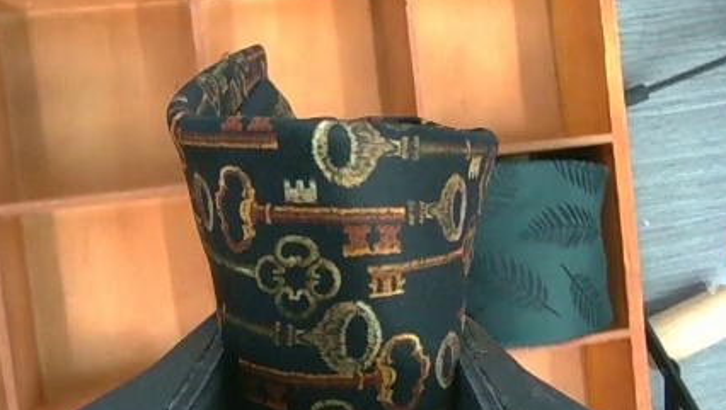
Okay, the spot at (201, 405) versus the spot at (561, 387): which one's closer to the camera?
spot at (201, 405)
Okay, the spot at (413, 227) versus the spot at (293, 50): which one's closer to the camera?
spot at (413, 227)
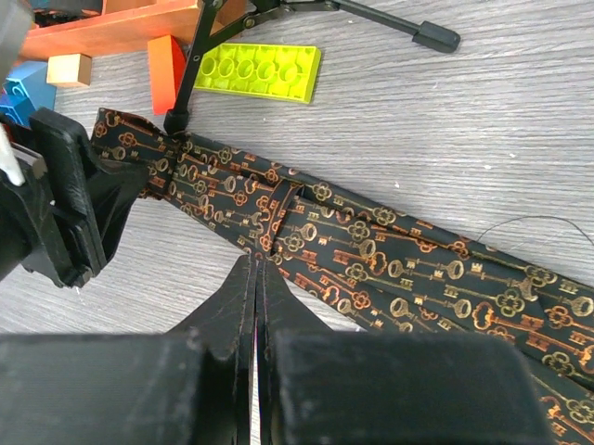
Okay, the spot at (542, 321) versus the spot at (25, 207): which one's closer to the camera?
spot at (25, 207)
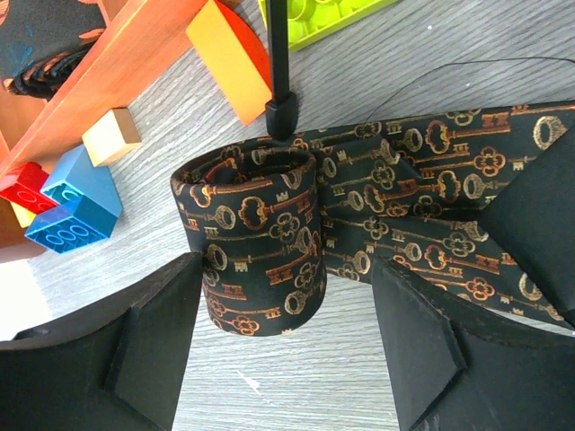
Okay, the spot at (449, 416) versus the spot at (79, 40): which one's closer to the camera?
spot at (449, 416)
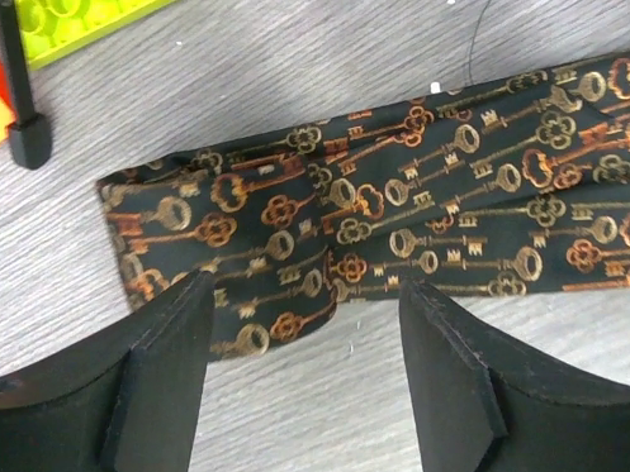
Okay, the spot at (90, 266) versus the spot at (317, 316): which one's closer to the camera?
spot at (317, 316)
